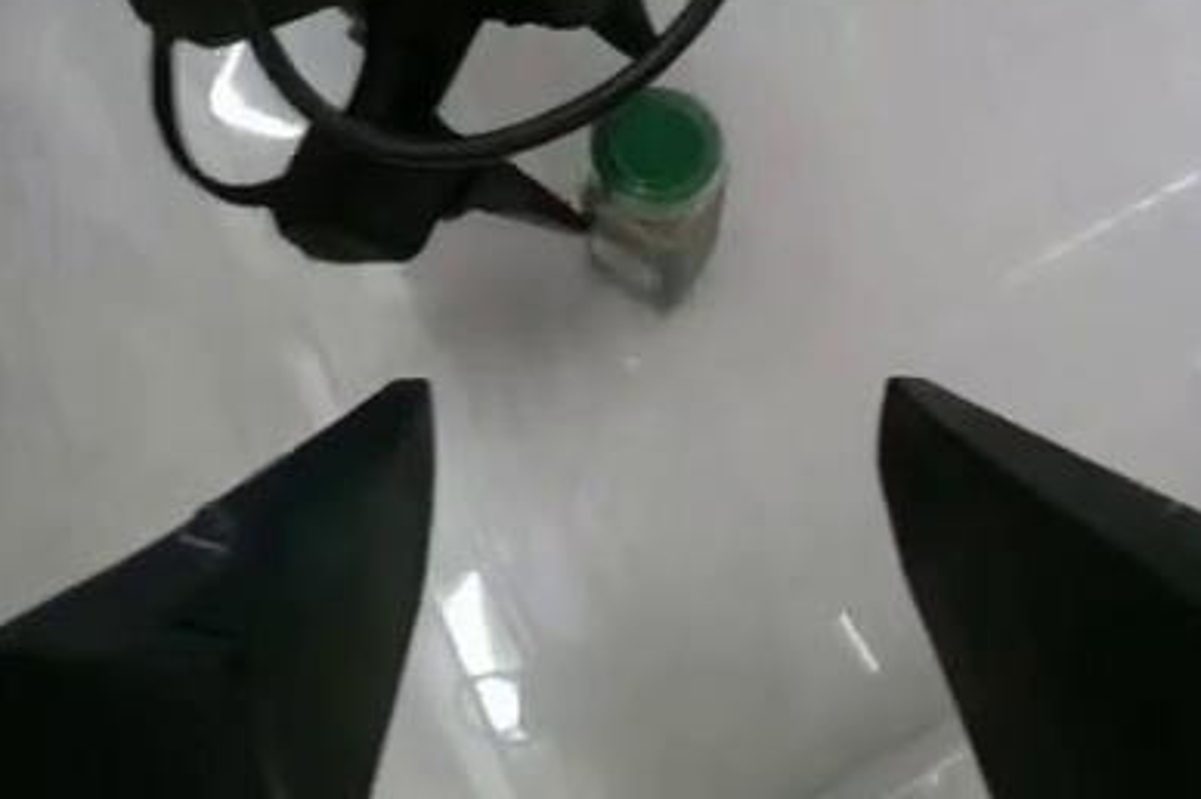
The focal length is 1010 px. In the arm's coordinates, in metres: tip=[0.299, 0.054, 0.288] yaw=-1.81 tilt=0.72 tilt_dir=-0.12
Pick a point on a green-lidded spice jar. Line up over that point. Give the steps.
Green-lidded spice jar: at (657, 187)
Where the gripper would land: (698, 584)
Gap right in the image ≈ -0.009 m
Gap up in the image ≈ 0.119 m
Image right, in the arm's axes = (cos(yaw), sin(yaw)) = (cos(-1.81), sin(-1.81)) = (-0.237, -0.972)
Image up, in the arm's axes = (-sin(yaw), cos(yaw)) = (0.972, -0.237)
Move = gap right · image right + gap up · image up = -0.009 · (-0.237, -0.972) + 0.119 · (0.972, -0.237) = (0.118, -0.019) m
New position = tip + move = (0.299, 0.054) + (0.118, -0.019) = (0.417, 0.035) m
Distance to move = √(0.118² + (-0.019)²) = 0.120 m
Lined up already (within 0.02 m)? 0.120 ≥ 0.02, so no
